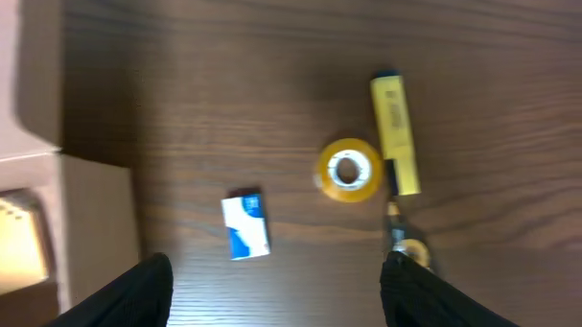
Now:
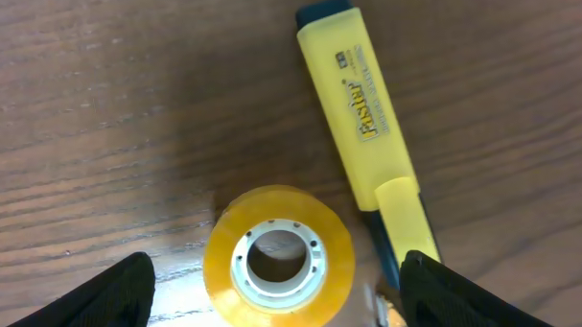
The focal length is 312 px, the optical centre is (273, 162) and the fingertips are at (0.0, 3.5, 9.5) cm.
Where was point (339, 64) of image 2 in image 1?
[386, 96]
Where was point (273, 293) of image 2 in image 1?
[345, 183]
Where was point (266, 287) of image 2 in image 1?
[342, 181]
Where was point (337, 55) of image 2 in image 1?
[386, 92]
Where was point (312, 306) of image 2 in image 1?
[360, 190]
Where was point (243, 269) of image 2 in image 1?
[332, 172]
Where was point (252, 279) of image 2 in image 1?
[337, 177]
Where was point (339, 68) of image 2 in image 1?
[386, 97]
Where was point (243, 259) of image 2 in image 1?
[332, 168]
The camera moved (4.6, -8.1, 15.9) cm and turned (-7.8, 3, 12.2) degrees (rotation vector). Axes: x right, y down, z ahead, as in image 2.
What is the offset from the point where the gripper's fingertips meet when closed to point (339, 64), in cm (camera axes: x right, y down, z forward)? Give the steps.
Match in image 1: (386, 96)
Lens distortion: small, but the point shifts too little to triangulate reliably
Depth ≈ 11.5 cm
Right of the camera = (x − centre x) × depth / focal length = (339 − 273) × 11.5 / 312 = 2.4 cm
Down from the camera = (y − centre y) × depth / focal length = (64 − 162) × 11.5 / 312 = -3.6 cm
Offset = (right, down, depth) − fingertips = (2.4, -3.6, 11.5) − (0.0, 3.5, 9.5) = (2.4, -7.1, 2.0) cm
Between the fingers? no
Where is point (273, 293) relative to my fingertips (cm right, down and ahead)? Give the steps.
Match in image 1: (345, 183)
Lens distortion: small
With the camera's turn undone = (345, 183) rotated by (7.8, -3, -12.2) degrees = (327, 127)
Shift in y = 127 − 293 = -166 px
Pixels from centre = 127 − 162 = -35 px
Depth = (focal length × move down − pixels from centre × move ahead) / shift = (312 × (-8.1) − (-35) × 15.9) / (-166) = (-2527.2 − (-556.5)) / (-166) = -1970.7 / (-166) = 11.9 cm
Right of the camera = (x − centre x) × depth / focal length = (273 − 273) × 11.9 / 312 = 0.0 cm
Down from the camera = (y − centre y) × depth / focal length = (293 − 162) × 11.9 / 312 = 5.0 cm
Offset = (right, down, depth) − fingertips = (0.0, 5.0, 11.9) − (0.0, 3.5, 9.5) = (0.0, 1.5, 2.4) cm
Between the fingers? no
